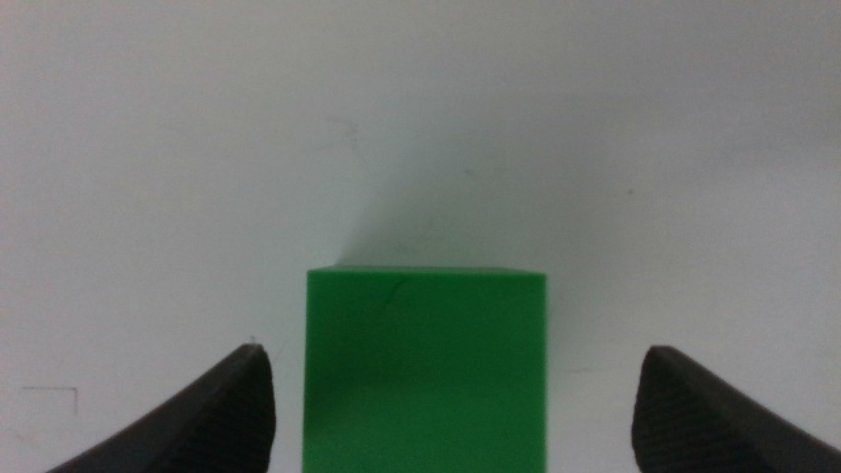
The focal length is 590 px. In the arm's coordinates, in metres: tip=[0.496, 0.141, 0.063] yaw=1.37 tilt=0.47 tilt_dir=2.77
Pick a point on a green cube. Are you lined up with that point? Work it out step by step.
Green cube: pixel (426, 364)
Spot straight below the gripper: (448, 399)
Offset right in the image ≈ -0.005 m
Offset up in the image ≈ 0.008 m
Image right, in the arm's axes = (cos(yaw), sin(yaw)) = (cos(1.37), sin(1.37)) = (0.199, 0.980)
Image up, in the arm's axes = (-sin(yaw), cos(yaw)) = (-0.980, 0.199)
Move = offset right * image right + offset up * image up = -0.005 * (0.199, 0.980) + 0.008 * (-0.980, 0.199) = (-0.009, -0.003) m
Target = tip + move = (0.496, 0.141) + (-0.009, -0.003) = (0.487, 0.138) m
Distance to move = sqrt((-0.009)^2 + (-0.003)^2) = 0.009 m
Lined up (within 0.02 m)? 0.009 < 0.02, so yes
